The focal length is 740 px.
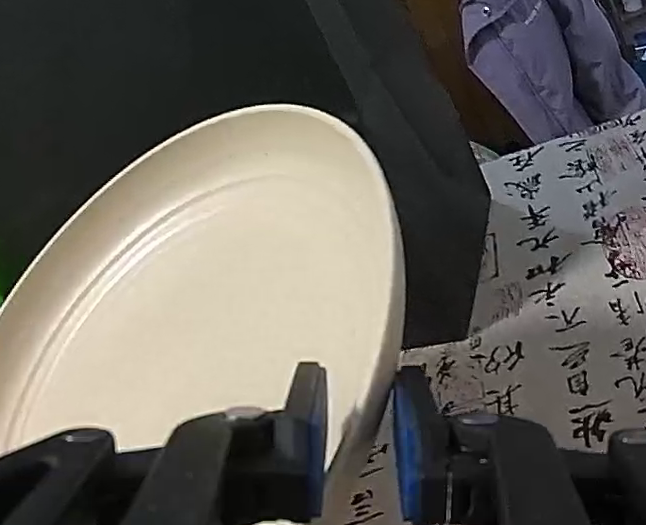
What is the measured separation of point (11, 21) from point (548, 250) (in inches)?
12.39

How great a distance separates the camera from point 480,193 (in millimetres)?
450

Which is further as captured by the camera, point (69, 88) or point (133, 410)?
point (69, 88)

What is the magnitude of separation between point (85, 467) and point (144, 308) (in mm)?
161

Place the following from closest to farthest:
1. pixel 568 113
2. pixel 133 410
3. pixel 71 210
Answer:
pixel 133 410 → pixel 71 210 → pixel 568 113

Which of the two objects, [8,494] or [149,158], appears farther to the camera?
[149,158]

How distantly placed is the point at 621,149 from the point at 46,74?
1.135 feet

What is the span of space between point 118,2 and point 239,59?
0.064m

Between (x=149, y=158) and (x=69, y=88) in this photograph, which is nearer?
(x=149, y=158)

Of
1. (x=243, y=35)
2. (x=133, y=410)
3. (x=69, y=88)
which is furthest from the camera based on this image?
(x=69, y=88)

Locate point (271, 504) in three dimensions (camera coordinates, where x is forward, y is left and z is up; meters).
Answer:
(0.098, 0.007, -0.033)

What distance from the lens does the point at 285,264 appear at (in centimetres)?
20.6

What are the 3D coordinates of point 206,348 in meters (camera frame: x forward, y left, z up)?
(0.210, 0.033, -0.025)

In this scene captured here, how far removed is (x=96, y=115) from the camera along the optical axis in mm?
357

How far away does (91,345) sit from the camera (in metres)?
0.246

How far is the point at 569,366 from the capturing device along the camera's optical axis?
330 mm

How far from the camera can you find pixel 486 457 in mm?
94

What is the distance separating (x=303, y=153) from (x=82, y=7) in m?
0.172

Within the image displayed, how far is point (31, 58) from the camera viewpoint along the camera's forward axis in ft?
1.147

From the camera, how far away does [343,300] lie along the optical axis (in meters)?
0.181

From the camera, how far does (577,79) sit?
1.023m

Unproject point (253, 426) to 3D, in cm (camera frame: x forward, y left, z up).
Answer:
(10.1, 1.0, -2.3)

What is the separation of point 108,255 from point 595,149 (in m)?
0.335
